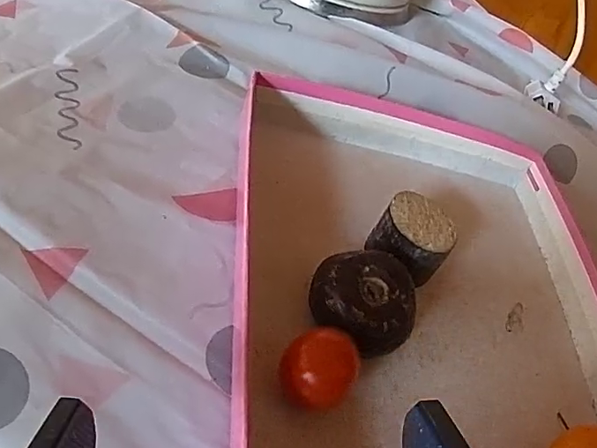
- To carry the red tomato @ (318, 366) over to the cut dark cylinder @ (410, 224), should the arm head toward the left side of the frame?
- No
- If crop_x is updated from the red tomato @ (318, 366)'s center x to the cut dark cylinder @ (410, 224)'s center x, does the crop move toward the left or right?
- Right
